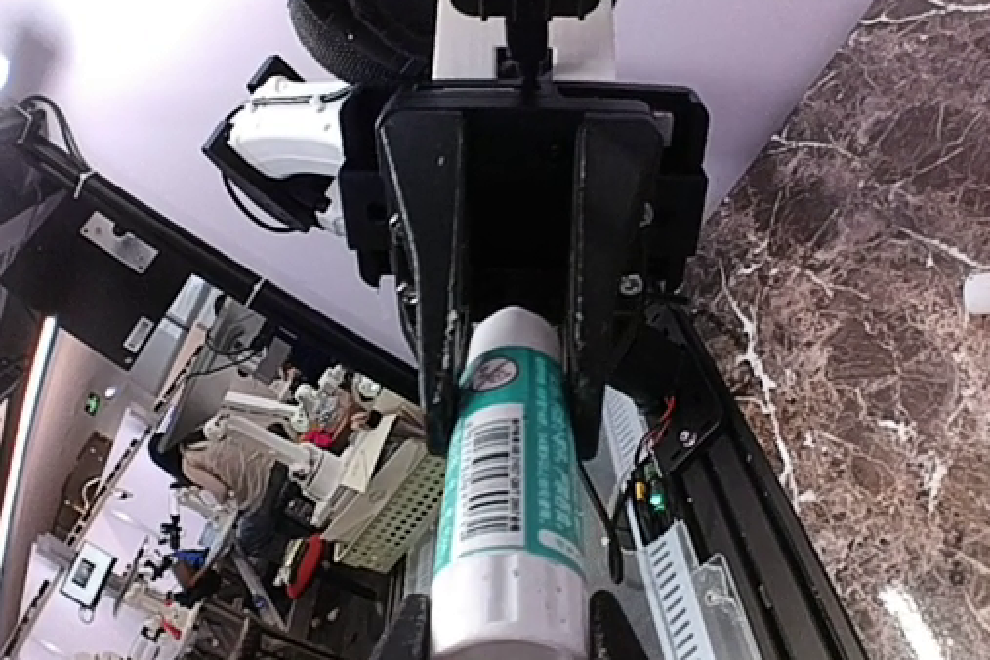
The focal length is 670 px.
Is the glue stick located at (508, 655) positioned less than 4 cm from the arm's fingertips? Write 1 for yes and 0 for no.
1
